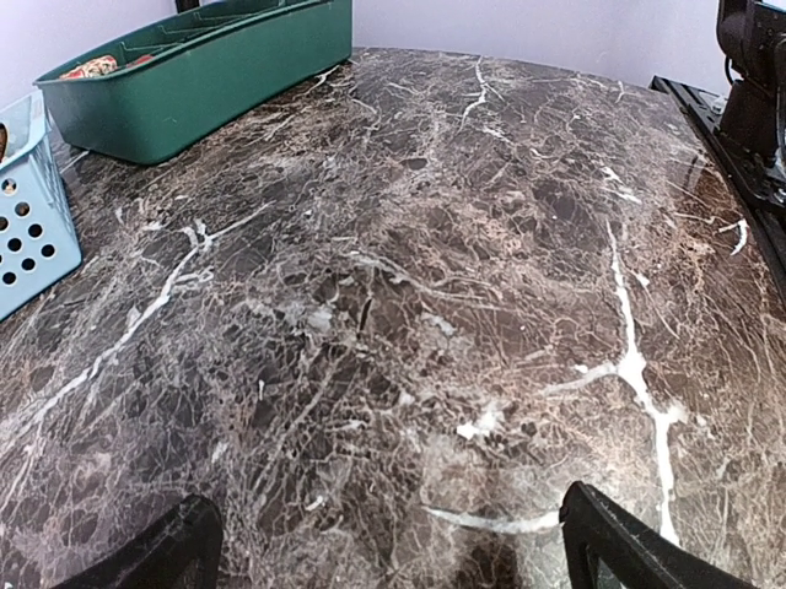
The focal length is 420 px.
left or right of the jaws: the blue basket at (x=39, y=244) It's left for the blue basket at (x=39, y=244).
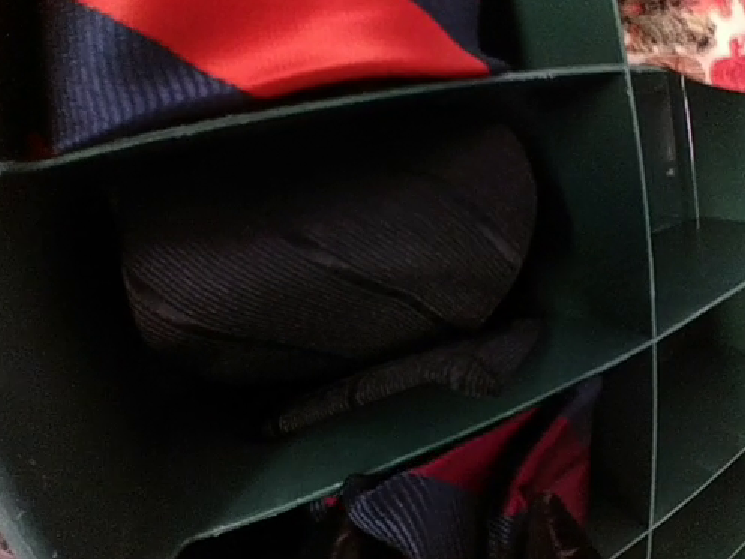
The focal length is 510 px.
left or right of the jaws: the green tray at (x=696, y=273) It's right for the green tray at (x=696, y=273).
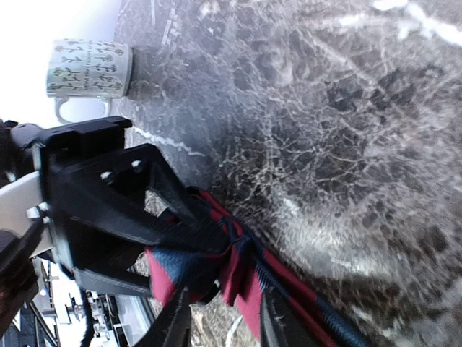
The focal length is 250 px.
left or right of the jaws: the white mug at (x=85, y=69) It's left for the white mug at (x=85, y=69).
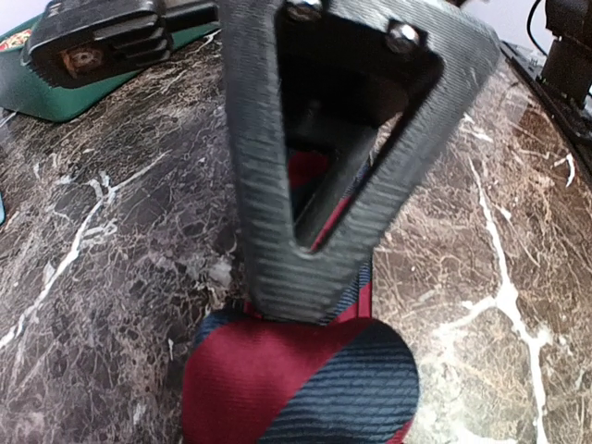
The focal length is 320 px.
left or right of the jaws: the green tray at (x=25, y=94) It's left for the green tray at (x=25, y=94).
